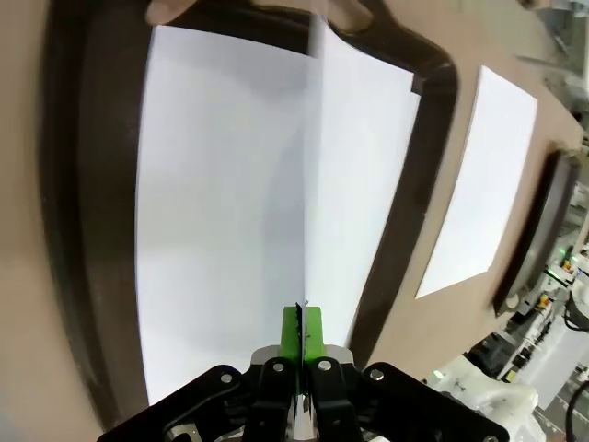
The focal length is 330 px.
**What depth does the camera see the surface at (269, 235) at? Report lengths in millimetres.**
238 mm

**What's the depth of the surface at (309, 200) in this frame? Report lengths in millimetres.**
244 mm

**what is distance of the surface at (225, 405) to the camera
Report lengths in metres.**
0.088 m

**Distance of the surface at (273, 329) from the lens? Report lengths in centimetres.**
28.5 cm

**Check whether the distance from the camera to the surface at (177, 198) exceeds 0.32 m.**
no

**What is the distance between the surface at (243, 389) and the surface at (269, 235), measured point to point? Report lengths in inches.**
6.0 in

